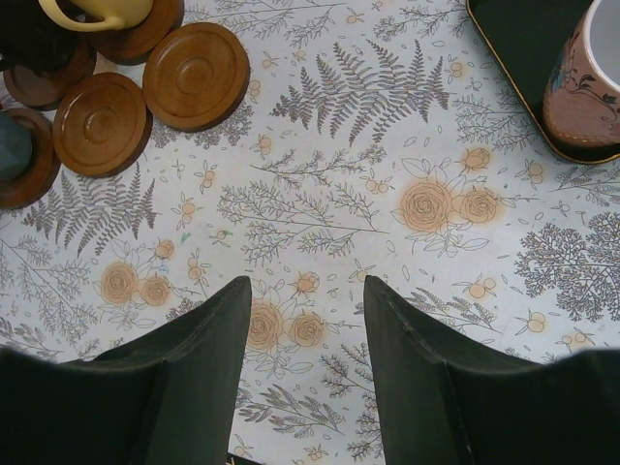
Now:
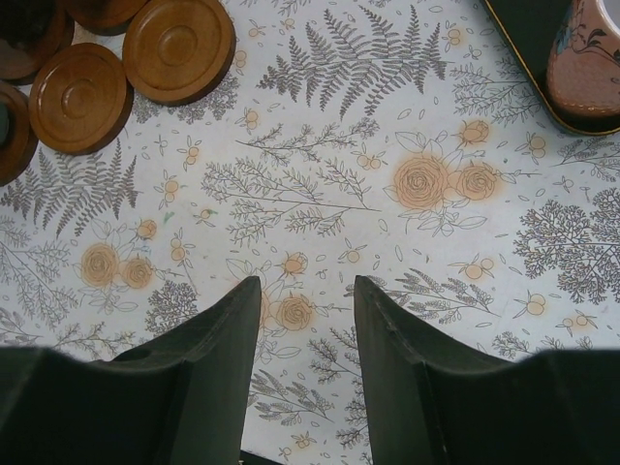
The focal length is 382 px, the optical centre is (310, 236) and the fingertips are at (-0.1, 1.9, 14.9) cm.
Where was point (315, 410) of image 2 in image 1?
[327, 423]
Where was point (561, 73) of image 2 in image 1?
[556, 108]
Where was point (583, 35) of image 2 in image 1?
[574, 78]
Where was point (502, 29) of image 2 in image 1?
[501, 65]
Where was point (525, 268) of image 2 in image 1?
[526, 288]
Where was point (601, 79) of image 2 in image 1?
[592, 117]
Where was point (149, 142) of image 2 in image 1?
[167, 166]
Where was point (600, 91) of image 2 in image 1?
[591, 127]
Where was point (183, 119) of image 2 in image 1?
[200, 144]
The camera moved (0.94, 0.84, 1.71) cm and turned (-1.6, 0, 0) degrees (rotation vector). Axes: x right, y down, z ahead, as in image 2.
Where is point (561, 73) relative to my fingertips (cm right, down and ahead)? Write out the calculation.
Match in image 1: (556, 108)
Lens distortion: small
With the camera's turn undone = (556, 108) rotated by (1.6, 0, 0) degrees = (558, 96)
Parallax in y = 96 - 73 = 23 px
Pixels from centre = 96 - 236 = -140 px
Depth = (focal length × move down - pixels from centre × move ahead) / parallax = (382 × 0.84 - (-140) × 1.71) / 23 = (320.88 - (-239.4)) / 23 = 560.28 / 23 = 24.4 cm
Right of the camera ≈ 16.3 cm
Down from the camera ≈ -10.6 cm
Offset = (right, down, depth) - fingertips = (16.3, -10.6, 24.4) - (-0.1, 1.9, 14.9) = (16.4, -12.5, 9.5) cm
If I closed now, would that point be between the fingertips? no
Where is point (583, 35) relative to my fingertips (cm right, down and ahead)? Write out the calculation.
Match in image 1: (574, 78)
Lens distortion: small
With the camera's turn undone = (574, 78) rotated by (1.6, 0, 0) degrees = (577, 65)
Parallax in y = 65 - 35 = 30 px
Pixels from centre = 65 - 236 = -171 px
Depth = (focal length × move down - pixels from centre × move ahead) / parallax = (382 × 0.84 - (-171) × 1.71) / 30 = (320.88 - (-292.41)) / 30 = 613.29 / 30 = 20.4 cm
Right of the camera ≈ 14.8 cm
Down from the camera ≈ -10.9 cm
Offset = (right, down, depth) - fingertips = (14.8, -10.9, 20.4) - (-0.1, 1.9, 14.9) = (14.9, -12.8, 5.5) cm
If I closed now, would that point be between the fingertips? no
